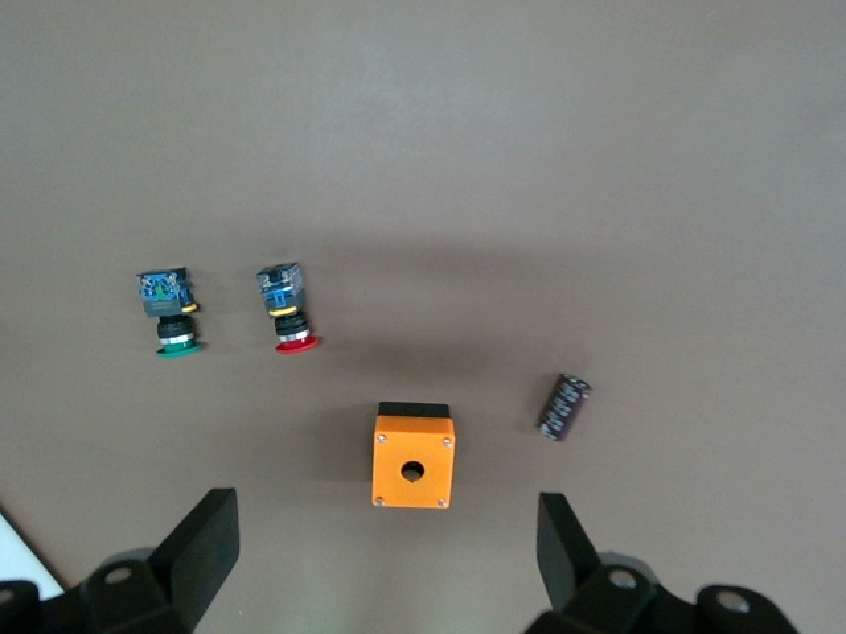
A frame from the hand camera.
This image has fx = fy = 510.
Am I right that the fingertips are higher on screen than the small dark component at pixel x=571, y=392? Nope.
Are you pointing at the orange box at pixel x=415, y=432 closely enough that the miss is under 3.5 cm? Nope.
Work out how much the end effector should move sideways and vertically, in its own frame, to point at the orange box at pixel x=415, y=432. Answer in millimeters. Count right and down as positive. (4, 75)
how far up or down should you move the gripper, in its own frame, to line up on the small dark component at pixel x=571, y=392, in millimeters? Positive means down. 49
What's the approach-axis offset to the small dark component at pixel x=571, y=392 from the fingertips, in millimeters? 320
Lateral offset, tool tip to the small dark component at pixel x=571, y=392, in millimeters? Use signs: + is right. 153
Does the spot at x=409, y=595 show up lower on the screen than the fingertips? Yep.
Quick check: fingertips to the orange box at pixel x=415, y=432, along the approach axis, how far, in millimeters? 286
